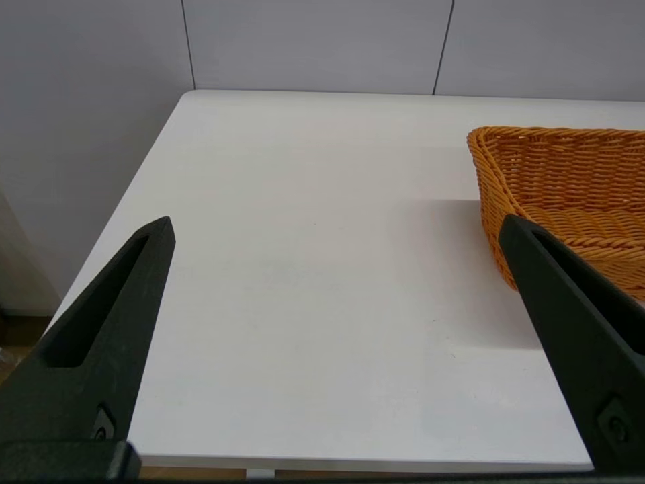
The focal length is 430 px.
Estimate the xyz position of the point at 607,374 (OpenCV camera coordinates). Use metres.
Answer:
(0.051, 0.024, 0.077)

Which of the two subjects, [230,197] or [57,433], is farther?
[230,197]

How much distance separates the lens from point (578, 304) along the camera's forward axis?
0.09 m

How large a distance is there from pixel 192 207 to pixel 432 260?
0.26 m

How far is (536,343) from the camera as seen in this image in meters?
0.35

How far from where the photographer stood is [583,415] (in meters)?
0.09

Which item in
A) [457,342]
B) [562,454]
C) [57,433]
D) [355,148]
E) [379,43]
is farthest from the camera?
[379,43]

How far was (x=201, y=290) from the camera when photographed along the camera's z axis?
38.0 centimetres

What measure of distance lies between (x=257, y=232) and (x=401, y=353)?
0.628 ft

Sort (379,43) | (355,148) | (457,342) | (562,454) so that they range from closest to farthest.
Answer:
(562,454)
(457,342)
(355,148)
(379,43)

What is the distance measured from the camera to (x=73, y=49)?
647mm

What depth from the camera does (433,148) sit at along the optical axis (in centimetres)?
59.7

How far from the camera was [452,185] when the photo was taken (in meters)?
0.53

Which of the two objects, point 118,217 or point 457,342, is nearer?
point 457,342

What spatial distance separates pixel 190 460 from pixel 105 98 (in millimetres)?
629

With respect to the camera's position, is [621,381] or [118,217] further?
[118,217]

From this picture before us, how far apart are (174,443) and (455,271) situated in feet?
0.93

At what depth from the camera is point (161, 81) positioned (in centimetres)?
68.9

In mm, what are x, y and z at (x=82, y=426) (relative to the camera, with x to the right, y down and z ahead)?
(-38, 30, 68)

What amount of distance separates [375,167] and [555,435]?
353mm

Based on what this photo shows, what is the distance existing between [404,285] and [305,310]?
0.316ft

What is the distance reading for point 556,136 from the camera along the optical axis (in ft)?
1.45

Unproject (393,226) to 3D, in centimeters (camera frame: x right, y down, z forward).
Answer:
(7.5, -1.7, 46.2)
